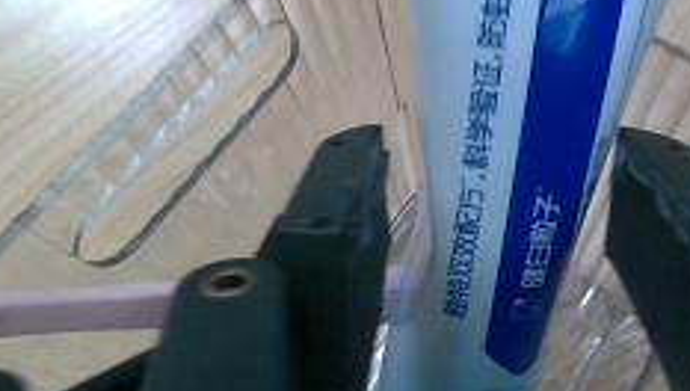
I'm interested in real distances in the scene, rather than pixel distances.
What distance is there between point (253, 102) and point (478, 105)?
180 mm

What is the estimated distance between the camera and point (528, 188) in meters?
0.08

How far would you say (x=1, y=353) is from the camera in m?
0.22

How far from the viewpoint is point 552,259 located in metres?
0.08

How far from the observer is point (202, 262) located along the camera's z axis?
0.22 meters

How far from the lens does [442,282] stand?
86mm

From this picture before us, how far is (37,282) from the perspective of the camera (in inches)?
9.03

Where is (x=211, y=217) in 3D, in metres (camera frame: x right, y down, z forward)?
(-0.043, 0.007, 0.228)

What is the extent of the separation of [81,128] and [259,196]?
75 mm

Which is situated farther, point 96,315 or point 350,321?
point 96,315

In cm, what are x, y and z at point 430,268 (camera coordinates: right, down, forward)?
(1.2, 1.0, 8.6)

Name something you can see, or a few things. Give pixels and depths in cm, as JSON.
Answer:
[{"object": "blue-and-white toothpaste tube", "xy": [528, 57], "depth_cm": 7.0}]

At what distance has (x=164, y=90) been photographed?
25.5 centimetres

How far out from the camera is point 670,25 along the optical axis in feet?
0.74

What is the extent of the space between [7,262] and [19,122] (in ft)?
0.18

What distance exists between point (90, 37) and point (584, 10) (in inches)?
9.57

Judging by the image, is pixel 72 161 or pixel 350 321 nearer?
pixel 350 321
